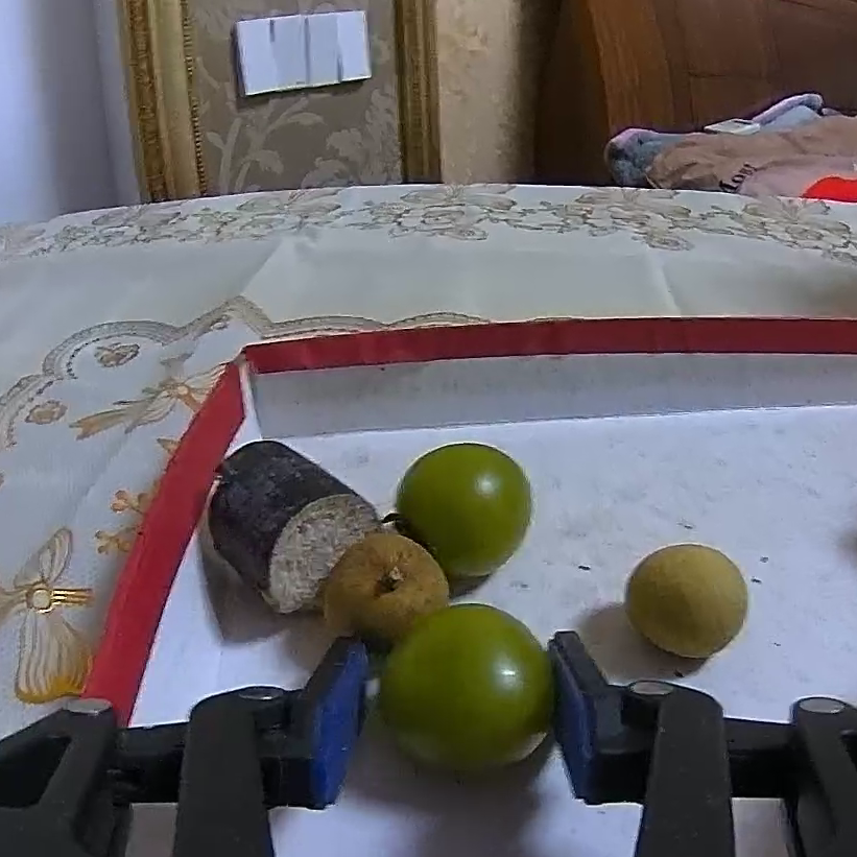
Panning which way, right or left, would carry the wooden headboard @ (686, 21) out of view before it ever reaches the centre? Left
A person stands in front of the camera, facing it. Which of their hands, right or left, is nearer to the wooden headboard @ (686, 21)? Left
